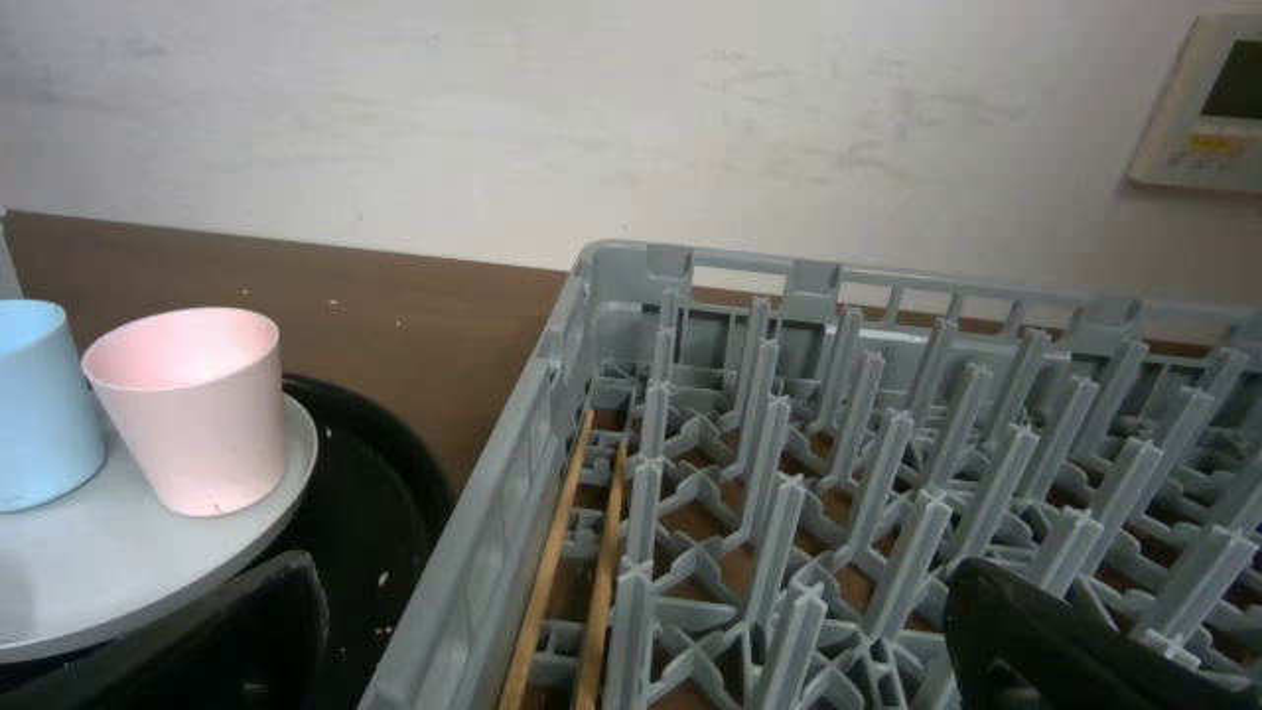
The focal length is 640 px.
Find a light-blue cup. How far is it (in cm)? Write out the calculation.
Location: (50, 426)
Edge pixels: (52, 304), (52, 499)
Size in the image = 499 - 304 = 195 px
Actual size ≈ 9.8 cm
Depth = focal length · actual size / size in the image = 640 · 9.8 / 195 = 32.2 cm
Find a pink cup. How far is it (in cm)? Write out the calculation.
Location: (182, 367)
Edge pixels: (178, 311), (191, 516)
Size in the image = √((191 - 178)² + (516 - 311)²) = 205 px
Actual size ≈ 10.1 cm
Depth = focal length · actual size / size in the image = 640 · 10.1 / 205 = 31.5 cm
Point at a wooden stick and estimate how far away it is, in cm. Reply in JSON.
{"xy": [523, 653], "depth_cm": 24.8}
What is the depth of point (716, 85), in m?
0.537
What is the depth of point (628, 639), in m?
0.226
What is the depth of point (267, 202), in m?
0.638
